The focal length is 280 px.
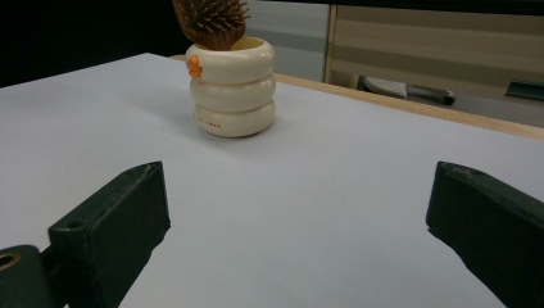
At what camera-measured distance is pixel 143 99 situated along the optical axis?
433 mm

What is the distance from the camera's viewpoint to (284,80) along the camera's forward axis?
0.543m

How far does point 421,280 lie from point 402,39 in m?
1.326

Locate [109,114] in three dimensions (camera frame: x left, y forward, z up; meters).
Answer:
(0.225, 0.387, 0.056)

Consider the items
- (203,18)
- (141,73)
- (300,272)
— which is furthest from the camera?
(141,73)

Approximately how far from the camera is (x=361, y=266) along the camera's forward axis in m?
0.191

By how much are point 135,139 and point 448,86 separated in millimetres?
1357

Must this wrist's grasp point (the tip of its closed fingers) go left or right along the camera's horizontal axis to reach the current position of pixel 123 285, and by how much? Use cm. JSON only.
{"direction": "left", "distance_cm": 4.5}

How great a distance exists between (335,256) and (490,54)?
131.5cm

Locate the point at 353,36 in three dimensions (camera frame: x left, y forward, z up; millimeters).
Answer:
(-408, 1369, 583)

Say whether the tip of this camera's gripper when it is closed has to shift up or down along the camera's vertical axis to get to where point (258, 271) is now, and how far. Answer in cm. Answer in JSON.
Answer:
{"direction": "down", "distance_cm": 7.1}

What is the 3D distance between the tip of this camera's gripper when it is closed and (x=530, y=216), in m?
0.071

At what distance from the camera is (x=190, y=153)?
308 mm

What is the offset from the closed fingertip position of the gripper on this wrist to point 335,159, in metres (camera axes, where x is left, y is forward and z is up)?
(-0.060, 0.185, 0.003)

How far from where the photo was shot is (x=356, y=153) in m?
0.309

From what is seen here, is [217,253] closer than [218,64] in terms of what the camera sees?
Yes

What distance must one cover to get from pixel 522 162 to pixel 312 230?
9.98 inches

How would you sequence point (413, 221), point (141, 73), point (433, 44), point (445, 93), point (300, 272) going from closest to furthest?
point (300, 272), point (413, 221), point (141, 73), point (433, 44), point (445, 93)

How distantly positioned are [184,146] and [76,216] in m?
0.265

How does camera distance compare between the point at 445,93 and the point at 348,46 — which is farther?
the point at 445,93

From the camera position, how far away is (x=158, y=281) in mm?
181

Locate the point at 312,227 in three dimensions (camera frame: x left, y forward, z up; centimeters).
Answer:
(-3.3, 22.0, -5.8)

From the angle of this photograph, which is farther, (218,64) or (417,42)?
(417,42)

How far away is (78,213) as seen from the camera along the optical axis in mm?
62

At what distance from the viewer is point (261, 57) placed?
293 mm

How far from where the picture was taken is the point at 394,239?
21.0cm

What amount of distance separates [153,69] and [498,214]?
597mm
